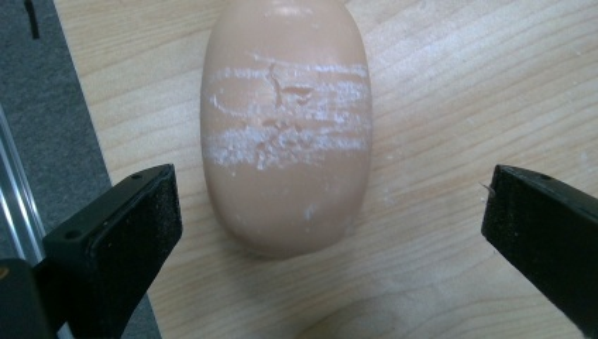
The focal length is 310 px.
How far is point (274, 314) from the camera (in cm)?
12.2
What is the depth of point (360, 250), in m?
0.12
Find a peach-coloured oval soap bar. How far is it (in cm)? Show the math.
Location: (285, 133)
Opposite edges: (200, 129), (371, 129)
Size in the image = 371 − 200 = 171 px
Real size ≈ 5.5 cm
Distance = focal length × real size / size in the image = 310 × 5.5 / 171 = 10.0 cm
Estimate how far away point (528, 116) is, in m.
0.12
